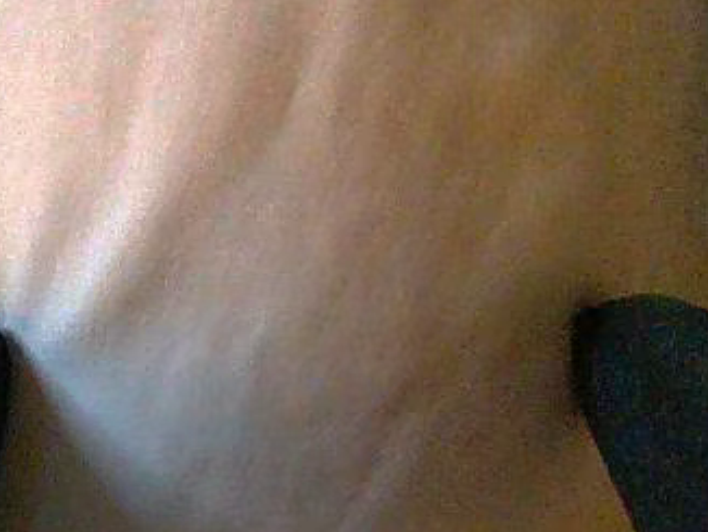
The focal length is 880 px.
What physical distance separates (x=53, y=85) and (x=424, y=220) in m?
0.039

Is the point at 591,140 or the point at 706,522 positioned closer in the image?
the point at 706,522

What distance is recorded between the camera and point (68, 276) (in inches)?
3.45

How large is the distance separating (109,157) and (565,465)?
0.064 m

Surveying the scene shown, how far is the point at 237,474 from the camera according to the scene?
0.090 metres

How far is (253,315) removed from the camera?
87 mm

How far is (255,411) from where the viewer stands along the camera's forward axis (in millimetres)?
89

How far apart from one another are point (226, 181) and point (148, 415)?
0.084ft

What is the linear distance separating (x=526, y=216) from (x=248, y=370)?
0.034m

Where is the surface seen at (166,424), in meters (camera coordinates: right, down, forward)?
(-0.020, 0.017, 0.088)

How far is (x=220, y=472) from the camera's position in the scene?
3.54 inches

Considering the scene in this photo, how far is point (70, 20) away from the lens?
0.274 ft

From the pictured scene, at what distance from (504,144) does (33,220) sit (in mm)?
49

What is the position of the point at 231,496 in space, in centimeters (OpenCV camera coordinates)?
(-1.3, 2.5, 9.1)

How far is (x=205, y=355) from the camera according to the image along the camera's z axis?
0.087m

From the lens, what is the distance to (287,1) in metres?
0.081

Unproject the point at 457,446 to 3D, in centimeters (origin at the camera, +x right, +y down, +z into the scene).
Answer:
(1.2, 2.1, 9.8)

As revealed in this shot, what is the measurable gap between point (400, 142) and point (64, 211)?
35mm

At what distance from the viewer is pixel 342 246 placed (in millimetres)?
87
